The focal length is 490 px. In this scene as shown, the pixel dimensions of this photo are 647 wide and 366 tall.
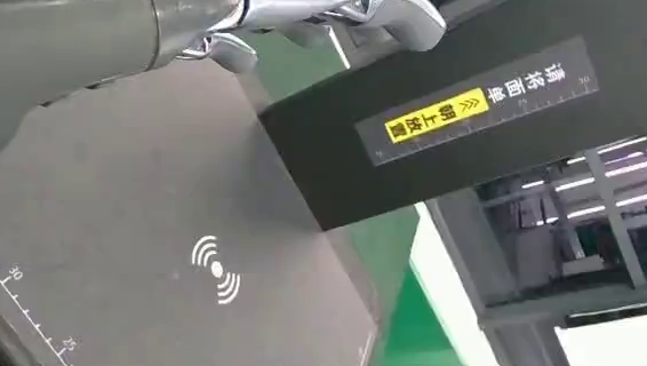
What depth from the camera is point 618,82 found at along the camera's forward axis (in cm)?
37.6

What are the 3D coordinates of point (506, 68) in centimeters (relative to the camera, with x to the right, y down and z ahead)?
(14.9, -9.4, 39.7)

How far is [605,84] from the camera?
1.243ft

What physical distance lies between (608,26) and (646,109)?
0.071 metres

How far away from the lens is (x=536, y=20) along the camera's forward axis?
14.78 inches

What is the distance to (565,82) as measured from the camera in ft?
1.273

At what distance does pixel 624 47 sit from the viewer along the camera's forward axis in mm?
364

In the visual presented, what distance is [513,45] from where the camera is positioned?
388 millimetres

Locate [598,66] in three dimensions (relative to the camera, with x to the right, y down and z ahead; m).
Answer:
(0.211, -0.089, 0.375)

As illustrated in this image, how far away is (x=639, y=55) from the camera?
363mm

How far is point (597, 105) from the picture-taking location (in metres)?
0.388

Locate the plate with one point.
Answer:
(162, 221)

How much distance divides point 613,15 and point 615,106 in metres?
0.071

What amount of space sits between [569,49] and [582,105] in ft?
0.154
